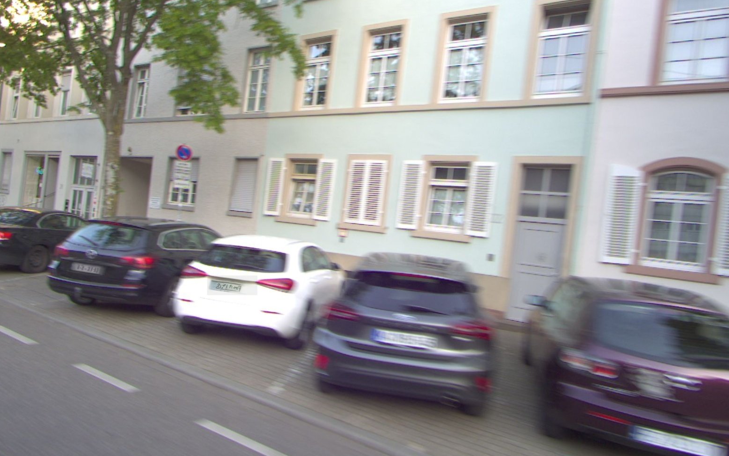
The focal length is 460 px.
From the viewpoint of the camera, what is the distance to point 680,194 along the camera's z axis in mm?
8644

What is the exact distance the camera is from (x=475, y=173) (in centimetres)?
1043

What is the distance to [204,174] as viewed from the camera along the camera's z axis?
1504cm

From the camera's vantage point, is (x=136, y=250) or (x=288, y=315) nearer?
(x=288, y=315)

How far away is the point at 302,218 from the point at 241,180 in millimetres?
2681

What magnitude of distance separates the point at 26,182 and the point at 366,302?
23716 mm

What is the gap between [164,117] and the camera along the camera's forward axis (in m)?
16.4

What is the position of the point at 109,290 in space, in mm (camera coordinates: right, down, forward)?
(-3599, 853, 6484)

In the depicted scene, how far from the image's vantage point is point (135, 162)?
19.0 metres

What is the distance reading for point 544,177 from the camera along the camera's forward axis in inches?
389

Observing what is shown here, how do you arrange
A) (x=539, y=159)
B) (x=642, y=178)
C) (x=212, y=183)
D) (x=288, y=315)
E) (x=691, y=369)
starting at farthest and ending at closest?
(x=212, y=183)
(x=539, y=159)
(x=642, y=178)
(x=288, y=315)
(x=691, y=369)

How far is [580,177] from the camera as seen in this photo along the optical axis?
30.6ft

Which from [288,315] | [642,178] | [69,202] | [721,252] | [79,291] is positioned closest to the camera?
[288,315]

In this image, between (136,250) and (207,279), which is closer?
(207,279)

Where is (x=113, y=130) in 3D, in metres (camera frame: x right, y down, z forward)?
(-5.28, -1.97, 9.81)

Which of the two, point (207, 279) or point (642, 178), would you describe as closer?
point (207, 279)

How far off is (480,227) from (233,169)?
8065 mm

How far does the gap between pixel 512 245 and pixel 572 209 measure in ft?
4.52

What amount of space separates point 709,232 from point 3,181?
28.2 m

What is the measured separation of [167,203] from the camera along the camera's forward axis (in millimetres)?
16105

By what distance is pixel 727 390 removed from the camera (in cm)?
339

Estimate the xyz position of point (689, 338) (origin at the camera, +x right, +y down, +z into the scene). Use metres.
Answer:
(2.92, 0.95, 4.14)

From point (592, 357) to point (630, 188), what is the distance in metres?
6.34
